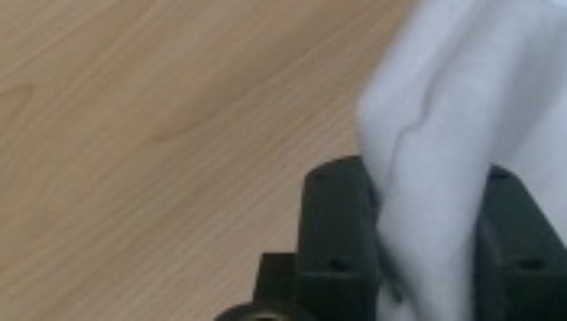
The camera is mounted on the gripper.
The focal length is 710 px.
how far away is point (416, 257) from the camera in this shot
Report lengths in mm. Its depth is about 83 mm.
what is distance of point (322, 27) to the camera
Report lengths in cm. 25.4 cm, roughly.
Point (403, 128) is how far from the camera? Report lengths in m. About 0.096 m from the camera.
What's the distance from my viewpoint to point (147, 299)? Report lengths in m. It's roughly 0.215 m from the lens.
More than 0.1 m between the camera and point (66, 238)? yes
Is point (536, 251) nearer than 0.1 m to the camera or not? yes
